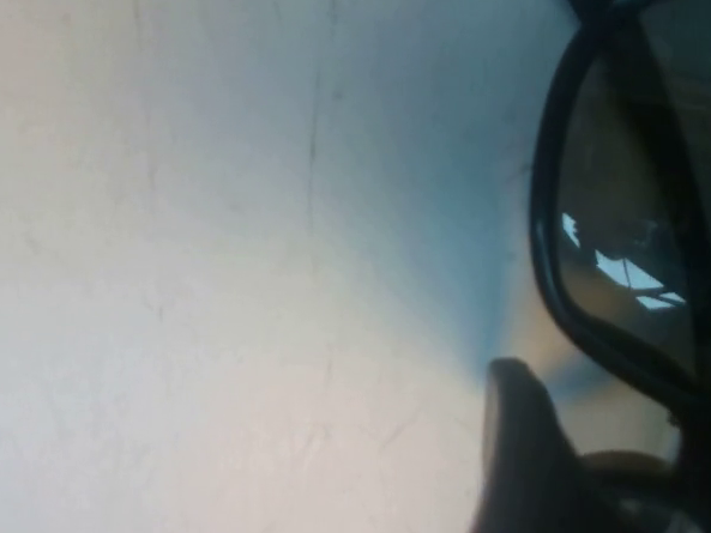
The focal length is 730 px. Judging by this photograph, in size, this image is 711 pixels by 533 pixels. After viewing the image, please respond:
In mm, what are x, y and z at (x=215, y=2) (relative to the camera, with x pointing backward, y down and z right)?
(-115, -41, -22)

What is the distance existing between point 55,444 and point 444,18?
0.10 m

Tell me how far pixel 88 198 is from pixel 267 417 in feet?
0.17

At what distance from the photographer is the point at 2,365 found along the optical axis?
13.3 centimetres

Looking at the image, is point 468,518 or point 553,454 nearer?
point 553,454

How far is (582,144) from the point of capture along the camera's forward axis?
4.83 inches

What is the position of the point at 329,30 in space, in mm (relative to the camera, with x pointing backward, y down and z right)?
(-117, -38, -4)

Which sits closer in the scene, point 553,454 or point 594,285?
point 553,454

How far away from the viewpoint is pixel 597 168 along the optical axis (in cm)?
12.4

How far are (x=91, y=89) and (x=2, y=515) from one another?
0.278 feet

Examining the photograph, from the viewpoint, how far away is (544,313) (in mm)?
134

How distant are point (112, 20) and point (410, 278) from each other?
0.07 metres

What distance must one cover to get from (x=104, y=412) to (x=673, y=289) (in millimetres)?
107

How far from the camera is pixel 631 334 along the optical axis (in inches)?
5.31

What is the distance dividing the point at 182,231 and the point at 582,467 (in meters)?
0.08

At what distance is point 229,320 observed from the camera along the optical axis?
13.2 cm

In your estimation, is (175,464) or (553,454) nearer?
(553,454)

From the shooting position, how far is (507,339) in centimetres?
13.6

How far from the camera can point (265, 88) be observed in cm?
12.0

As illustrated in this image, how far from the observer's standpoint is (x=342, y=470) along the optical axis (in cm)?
14.4

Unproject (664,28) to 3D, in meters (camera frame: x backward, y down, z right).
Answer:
(-0.115, -0.037, 0.048)
